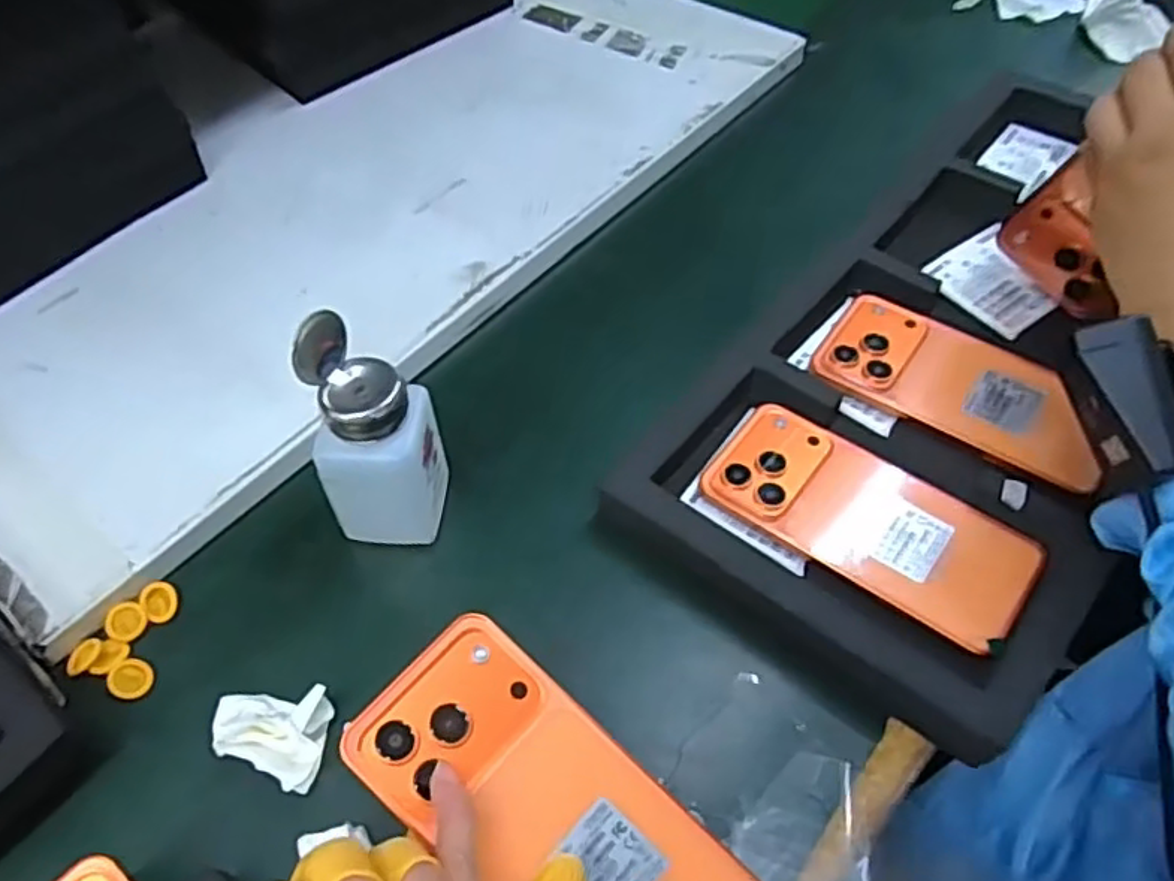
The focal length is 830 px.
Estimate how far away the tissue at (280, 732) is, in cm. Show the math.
Opposite edges: (212, 720), (332, 720)
Real span across the view ≈ 5.6 cm
Span in pixels = 332 - 212 = 120 px
Depth = focal length · real span / span in pixels = 830 · 5.6 / 120 = 38.7 cm
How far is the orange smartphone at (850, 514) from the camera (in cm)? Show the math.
Opposite edges: (723, 440), (1021, 612)
Real span across the view ≈ 17.6 cm
Span in pixels = √((1021 - 723)² + (612 - 440)²) = 344 px
Depth = focal length · real span / span in pixels = 830 · 17.6 / 344 = 42.5 cm
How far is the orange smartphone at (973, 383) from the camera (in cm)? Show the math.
Opposite edges: (816, 348), (1101, 472)
Real span across the view ≈ 17.3 cm
Span in pixels = √((1101 - 816)² + (472 - 348)²) = 311 px
Depth = focal length · real span / span in pixels = 830 · 17.3 / 311 = 46.2 cm
